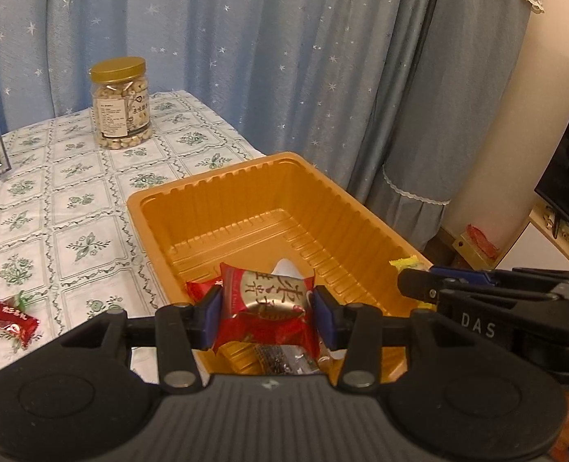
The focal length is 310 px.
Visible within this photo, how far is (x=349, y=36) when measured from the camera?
0.947m

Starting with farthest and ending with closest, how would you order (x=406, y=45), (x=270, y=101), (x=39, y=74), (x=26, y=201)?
(x=406, y=45)
(x=270, y=101)
(x=39, y=74)
(x=26, y=201)

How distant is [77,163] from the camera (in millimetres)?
395

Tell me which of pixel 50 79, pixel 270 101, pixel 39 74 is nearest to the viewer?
pixel 39 74

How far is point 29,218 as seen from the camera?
0.296 metres

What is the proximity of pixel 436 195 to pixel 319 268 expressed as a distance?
1086 mm

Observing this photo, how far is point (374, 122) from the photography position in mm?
1241

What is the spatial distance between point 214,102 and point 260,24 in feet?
0.905

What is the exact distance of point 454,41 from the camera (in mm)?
776

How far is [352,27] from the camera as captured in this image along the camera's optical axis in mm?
923

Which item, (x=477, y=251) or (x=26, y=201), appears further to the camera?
(x=477, y=251)

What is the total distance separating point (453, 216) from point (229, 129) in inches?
54.37

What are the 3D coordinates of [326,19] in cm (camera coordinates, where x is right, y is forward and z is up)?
(14.8, 82.8, 69.3)

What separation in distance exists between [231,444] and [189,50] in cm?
80.4

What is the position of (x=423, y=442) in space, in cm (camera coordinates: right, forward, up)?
(2.5, 4.1, -3.9)

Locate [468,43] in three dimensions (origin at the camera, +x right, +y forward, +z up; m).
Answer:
(0.638, 0.756, 0.623)

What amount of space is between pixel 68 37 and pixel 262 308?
2.301 ft

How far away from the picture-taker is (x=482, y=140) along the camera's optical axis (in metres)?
1.026

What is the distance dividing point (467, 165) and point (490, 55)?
0.480 m

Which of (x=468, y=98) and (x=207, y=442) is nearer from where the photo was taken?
(x=207, y=442)

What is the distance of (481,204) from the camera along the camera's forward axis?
1.312 m

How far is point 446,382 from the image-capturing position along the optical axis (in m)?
0.056

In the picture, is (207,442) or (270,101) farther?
(270,101)
